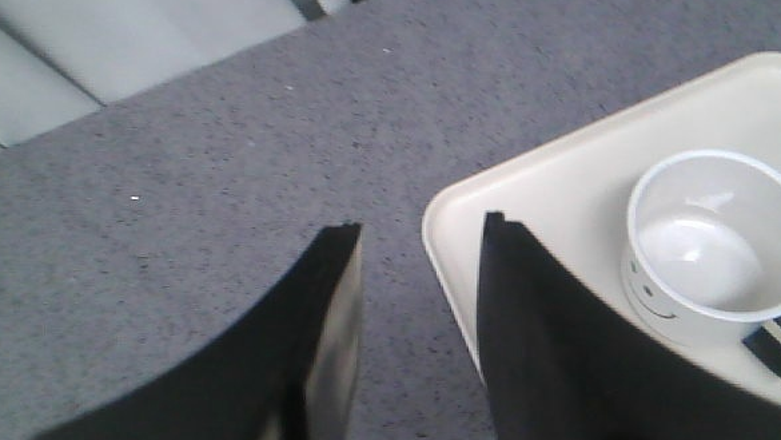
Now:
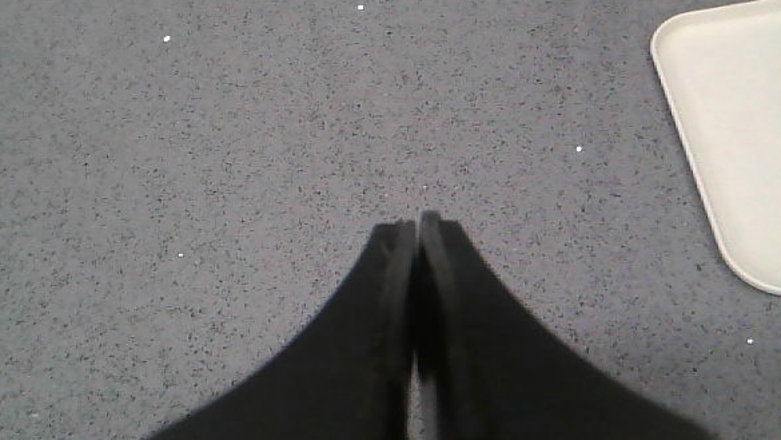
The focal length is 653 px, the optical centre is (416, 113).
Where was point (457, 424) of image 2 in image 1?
on the gripper
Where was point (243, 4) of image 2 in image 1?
out of view
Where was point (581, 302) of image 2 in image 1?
out of view
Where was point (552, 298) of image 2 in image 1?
out of view
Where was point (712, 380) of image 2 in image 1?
out of view
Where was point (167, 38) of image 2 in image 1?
out of view
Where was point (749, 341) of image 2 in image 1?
out of view
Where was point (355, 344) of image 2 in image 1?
on the gripper
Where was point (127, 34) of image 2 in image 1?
out of view
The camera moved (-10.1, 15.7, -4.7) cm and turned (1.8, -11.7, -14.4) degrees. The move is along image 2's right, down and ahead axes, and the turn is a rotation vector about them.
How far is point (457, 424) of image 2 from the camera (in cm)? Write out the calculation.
In image 1: it moves with the camera, so can't triangulate
Estimated depth ≈ 7.0 cm
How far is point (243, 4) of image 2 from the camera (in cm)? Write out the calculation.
In image 1: out of view, so can't triangulate
Estimated depth ≈ 62.2 cm
